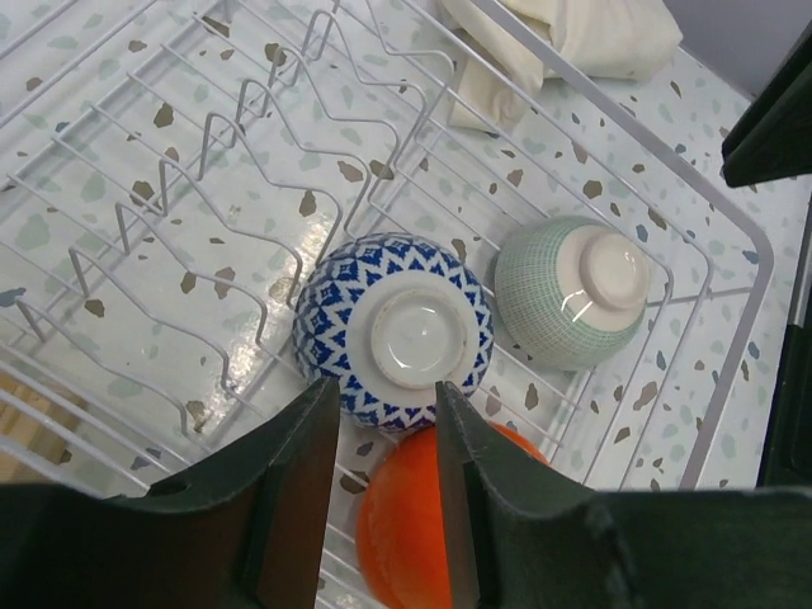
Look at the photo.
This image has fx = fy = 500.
The TCP must translate sideways to align with the white cloth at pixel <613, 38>, by 0.171 m to the right.
The forward offset of the blue-and-white patterned bowl at pixel <393, 316> from the gripper's fingertips along the tool axis is 0.077 m.
